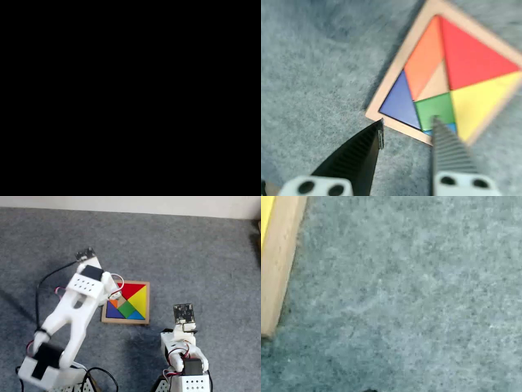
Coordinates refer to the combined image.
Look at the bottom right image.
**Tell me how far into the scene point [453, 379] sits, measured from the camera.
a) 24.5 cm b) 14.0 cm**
b

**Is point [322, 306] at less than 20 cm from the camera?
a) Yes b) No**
a

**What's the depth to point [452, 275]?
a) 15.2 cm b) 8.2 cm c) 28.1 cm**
a

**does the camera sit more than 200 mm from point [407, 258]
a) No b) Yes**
a

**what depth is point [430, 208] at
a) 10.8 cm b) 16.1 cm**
b

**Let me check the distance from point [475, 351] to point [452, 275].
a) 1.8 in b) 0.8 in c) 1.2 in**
c

